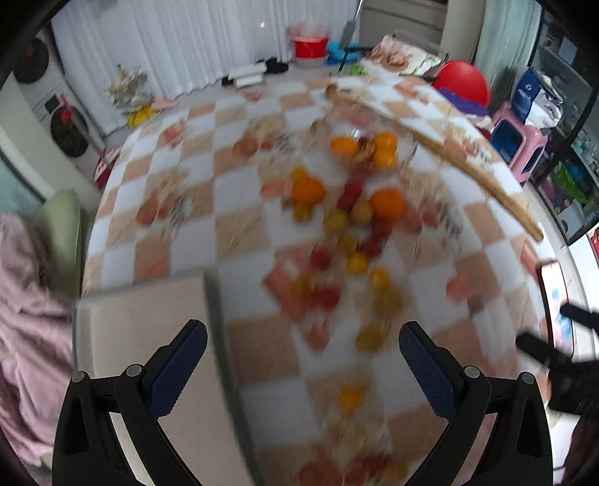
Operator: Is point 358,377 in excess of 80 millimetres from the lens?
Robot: Yep.
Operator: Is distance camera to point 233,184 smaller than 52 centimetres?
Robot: Yep.
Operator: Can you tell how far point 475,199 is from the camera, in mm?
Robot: 259 millimetres, roughly.
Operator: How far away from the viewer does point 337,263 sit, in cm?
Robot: About 23.4 centimetres from the camera.
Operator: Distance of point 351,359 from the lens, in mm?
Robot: Approximately 195 millimetres.
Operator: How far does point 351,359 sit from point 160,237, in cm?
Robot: I'd say 26.8 centimetres.
